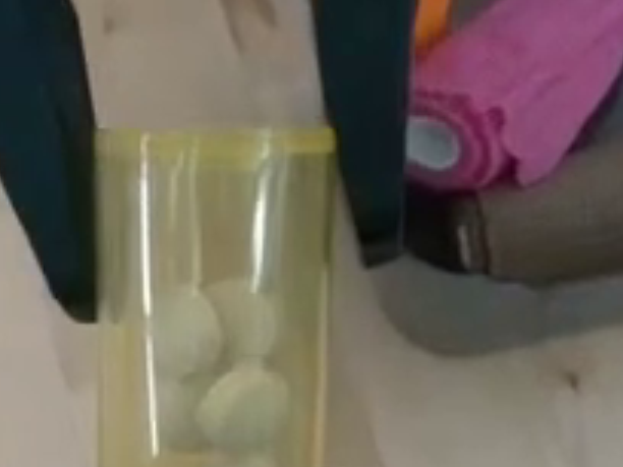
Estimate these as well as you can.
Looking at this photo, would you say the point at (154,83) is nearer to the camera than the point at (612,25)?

Nope

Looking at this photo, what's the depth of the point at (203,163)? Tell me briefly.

Estimated at 10.0 centimeters.

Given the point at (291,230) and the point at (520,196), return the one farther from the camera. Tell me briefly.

It's the point at (520,196).

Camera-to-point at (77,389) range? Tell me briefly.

Depth: 34.7 centimeters.

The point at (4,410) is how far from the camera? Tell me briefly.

Depth: 34.5 centimeters.

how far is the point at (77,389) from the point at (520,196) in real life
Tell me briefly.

Around 16.1 centimeters.

